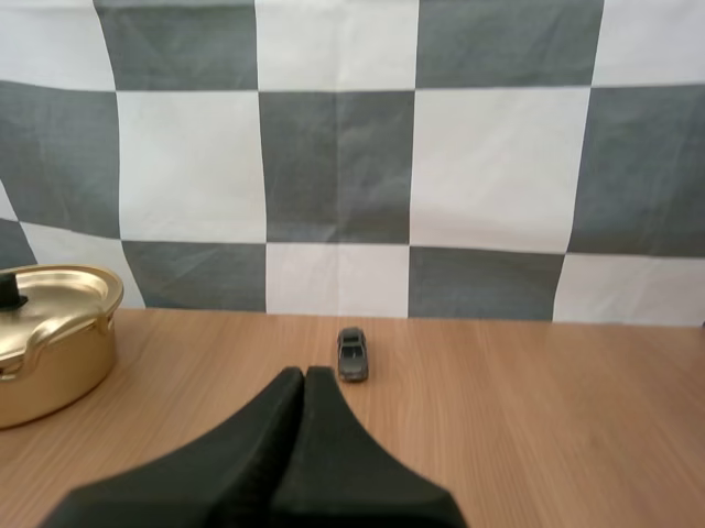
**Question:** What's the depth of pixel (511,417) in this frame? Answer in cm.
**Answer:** Maybe 33.4 cm.

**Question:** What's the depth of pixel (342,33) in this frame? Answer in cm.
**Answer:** Maybe 40.5 cm.

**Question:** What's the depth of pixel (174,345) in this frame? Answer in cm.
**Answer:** Maybe 42.1 cm.

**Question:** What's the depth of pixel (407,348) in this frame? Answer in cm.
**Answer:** Maybe 42.0 cm.

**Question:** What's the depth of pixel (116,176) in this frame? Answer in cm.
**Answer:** Maybe 46.1 cm.

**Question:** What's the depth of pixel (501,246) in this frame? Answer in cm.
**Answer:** Maybe 44.1 cm.

